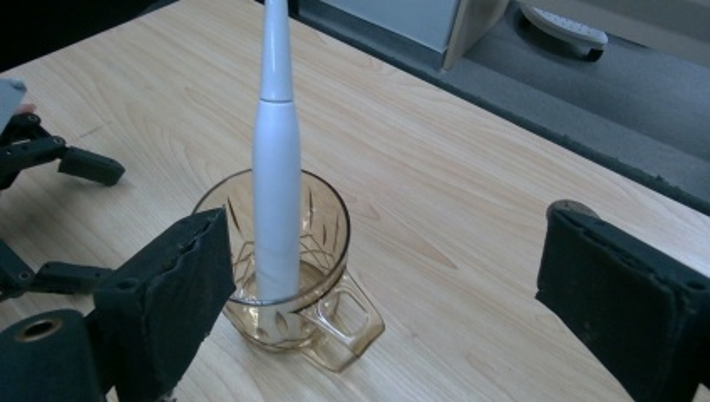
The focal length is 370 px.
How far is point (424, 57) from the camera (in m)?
1.459
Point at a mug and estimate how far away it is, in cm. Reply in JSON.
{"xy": [324, 228], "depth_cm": 22.3}
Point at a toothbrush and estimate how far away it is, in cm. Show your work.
Position in the image: (277, 168)
Opposite edges: (253, 151), (298, 151)
Apparent size = 298 - 253 = 45 px
True size ≈ 2.1 cm
Depth = focal length * true size / apparent size = 370 * 2.1 / 45 = 17.3 cm
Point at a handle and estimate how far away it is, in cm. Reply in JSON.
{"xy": [352, 322], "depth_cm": 24.9}
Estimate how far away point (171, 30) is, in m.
0.444
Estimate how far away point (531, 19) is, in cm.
156.1
